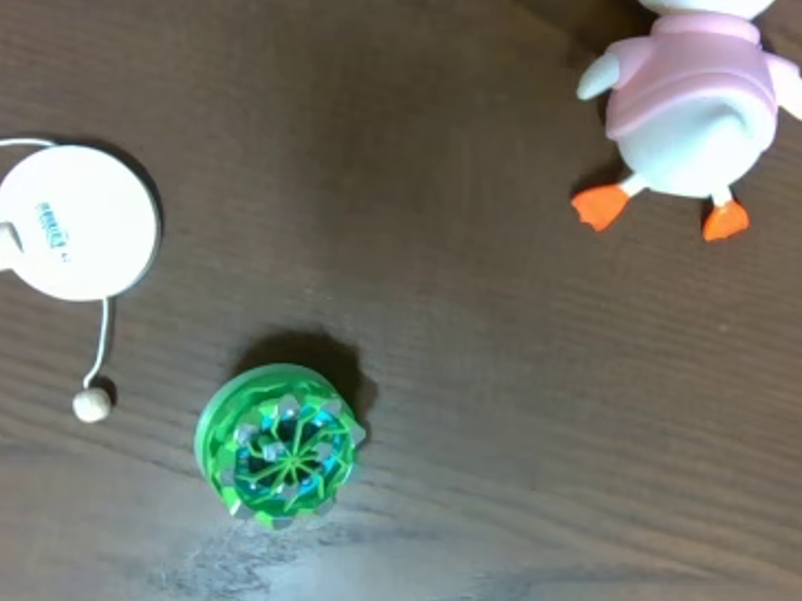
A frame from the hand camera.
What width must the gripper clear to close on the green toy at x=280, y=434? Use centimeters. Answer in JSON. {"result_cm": 4.8}
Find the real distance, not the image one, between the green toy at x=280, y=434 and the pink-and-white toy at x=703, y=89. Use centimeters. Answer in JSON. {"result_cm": 16.8}
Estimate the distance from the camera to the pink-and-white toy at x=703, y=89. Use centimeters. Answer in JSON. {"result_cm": 21.5}
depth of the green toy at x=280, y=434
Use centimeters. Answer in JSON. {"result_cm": 22.8}
